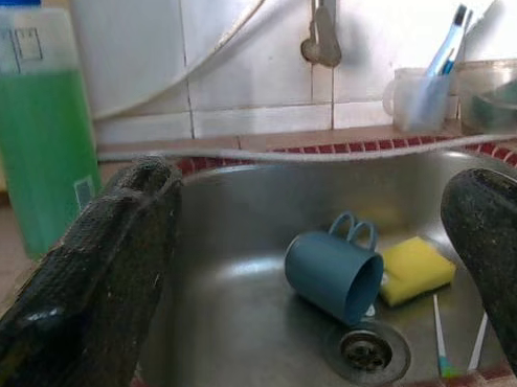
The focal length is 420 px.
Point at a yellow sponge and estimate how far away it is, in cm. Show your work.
Pixel: (417, 268)
Edge pixels: (402, 242), (423, 293)
Apparent size = √((423 − 402)² + (293 − 242)²) = 55 px
Physical size ≈ 6.9 cm
Depth = focal length × physical size ÷ apparent size = 420 × 6.9 ÷ 55 = 52.7 cm
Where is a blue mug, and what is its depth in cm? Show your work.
Pixel: (335, 270)
Edge pixels: (298, 235), (379, 288)
Apparent size = √((379 − 298)² + (288 − 235)²) = 97 px
Physical size ≈ 10.9 cm
Depth = focal length × physical size ÷ apparent size = 420 × 10.9 ÷ 97 = 47.2 cm
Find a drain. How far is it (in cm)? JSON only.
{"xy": [371, 349], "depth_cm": 42.7}
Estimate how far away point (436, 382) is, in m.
0.204
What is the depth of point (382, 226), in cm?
55.0
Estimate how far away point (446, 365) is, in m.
0.400
